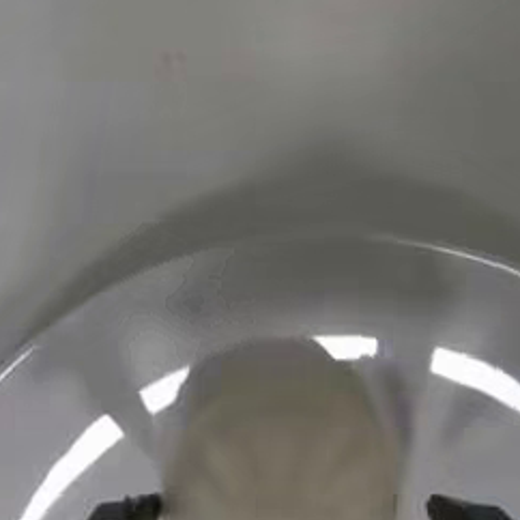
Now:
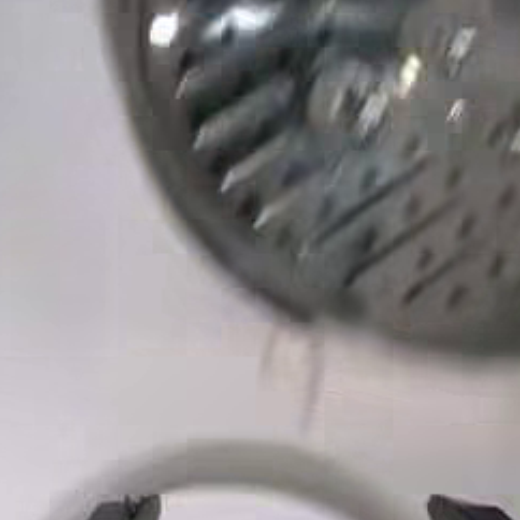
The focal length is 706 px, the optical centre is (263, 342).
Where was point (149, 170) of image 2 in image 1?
out of view
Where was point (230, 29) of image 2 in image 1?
out of view
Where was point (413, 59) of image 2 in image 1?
out of view
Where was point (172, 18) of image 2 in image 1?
out of view
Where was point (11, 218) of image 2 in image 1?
out of view
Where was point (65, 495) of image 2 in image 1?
out of view
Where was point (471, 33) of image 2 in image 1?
out of view
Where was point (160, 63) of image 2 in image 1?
out of view
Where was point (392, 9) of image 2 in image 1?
out of view
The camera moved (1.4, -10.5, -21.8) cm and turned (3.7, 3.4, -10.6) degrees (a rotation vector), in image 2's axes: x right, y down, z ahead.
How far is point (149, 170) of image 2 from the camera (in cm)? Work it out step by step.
Match in image 1: out of view, so can't triangulate
Depth: about 25.8 cm
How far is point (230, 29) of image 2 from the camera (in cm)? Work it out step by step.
Match in image 1: out of view, so can't triangulate
Depth: about 32.6 cm
